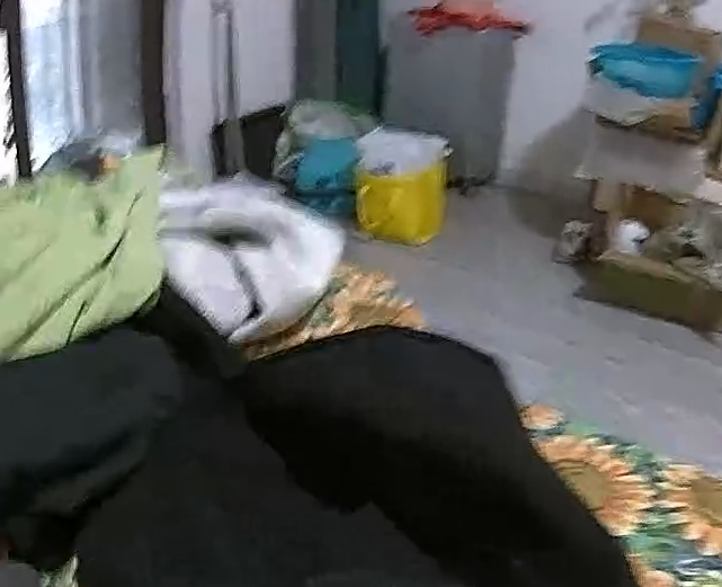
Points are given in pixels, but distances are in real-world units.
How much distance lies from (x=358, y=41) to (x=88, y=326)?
2.36 meters

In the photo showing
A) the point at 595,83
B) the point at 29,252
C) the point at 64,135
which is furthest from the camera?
the point at 64,135

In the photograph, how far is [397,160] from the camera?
209.0 centimetres

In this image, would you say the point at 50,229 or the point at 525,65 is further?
the point at 525,65

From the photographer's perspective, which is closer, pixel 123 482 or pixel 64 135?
pixel 123 482

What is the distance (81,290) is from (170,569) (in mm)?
179

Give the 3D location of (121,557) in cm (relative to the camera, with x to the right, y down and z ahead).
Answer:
(-11.3, 10.9, 28.3)

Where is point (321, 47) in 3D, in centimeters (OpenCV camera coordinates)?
(-19.0, -93.1, 253.2)

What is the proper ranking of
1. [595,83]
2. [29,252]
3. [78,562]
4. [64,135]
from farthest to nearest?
[64,135] → [595,83] → [29,252] → [78,562]

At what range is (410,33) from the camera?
241.5 cm

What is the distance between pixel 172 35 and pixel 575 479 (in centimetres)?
213.6

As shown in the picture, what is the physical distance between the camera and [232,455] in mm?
331

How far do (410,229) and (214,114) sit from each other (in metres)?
0.83

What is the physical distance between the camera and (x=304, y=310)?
0.49m

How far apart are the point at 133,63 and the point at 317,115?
0.70 metres

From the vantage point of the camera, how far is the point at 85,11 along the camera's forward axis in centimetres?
216.1

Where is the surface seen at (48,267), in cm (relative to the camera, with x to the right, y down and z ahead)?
(-18.1, -2.2, 37.2)

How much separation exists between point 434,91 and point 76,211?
7.165 feet

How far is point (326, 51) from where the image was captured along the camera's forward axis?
2.54 meters

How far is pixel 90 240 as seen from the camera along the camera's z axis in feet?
1.30

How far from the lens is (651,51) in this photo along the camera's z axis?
183.7cm

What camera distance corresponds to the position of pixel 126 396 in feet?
1.15

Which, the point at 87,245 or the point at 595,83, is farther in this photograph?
the point at 595,83
